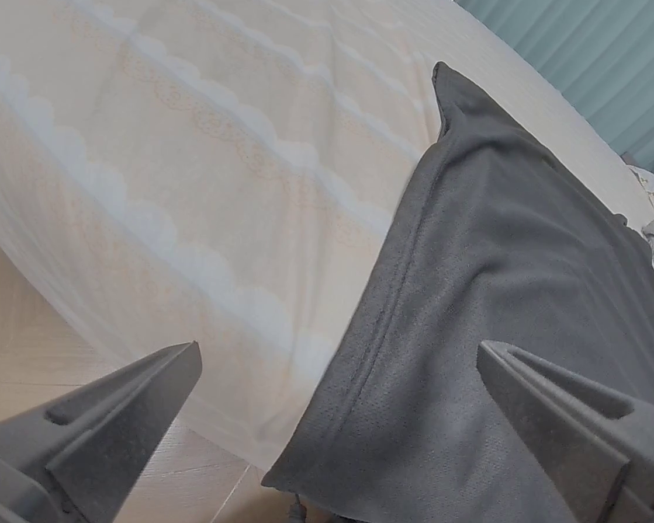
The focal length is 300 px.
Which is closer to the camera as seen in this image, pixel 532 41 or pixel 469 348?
pixel 469 348

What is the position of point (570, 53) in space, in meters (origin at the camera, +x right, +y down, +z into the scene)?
(1.234, -0.977, 1.007)

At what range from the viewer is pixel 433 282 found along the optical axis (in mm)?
155

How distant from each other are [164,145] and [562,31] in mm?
1806

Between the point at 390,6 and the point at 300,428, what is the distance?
0.538 m

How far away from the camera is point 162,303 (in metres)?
0.117

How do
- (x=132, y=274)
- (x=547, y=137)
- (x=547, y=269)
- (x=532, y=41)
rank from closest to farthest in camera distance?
(x=132, y=274), (x=547, y=269), (x=547, y=137), (x=532, y=41)

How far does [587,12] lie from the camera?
0.823m

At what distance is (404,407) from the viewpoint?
125 millimetres

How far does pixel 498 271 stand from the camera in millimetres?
181

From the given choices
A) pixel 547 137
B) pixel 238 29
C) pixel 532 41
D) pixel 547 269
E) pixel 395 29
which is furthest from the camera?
pixel 532 41

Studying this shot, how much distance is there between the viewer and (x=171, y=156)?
12.3 centimetres

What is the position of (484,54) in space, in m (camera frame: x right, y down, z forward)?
(0.342, -0.431, 0.501)

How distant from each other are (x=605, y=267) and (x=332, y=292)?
0.351 meters

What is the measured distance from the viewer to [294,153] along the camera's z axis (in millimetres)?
152

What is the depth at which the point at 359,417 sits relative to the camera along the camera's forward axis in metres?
0.118

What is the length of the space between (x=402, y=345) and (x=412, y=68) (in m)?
0.279

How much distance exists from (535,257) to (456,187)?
0.088m

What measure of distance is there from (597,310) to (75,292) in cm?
39.3

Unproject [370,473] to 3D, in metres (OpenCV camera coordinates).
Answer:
(0.016, 0.087, 0.112)

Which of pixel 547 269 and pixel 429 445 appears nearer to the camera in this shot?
pixel 429 445

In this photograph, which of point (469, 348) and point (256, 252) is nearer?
point (256, 252)

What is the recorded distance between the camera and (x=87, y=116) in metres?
0.111
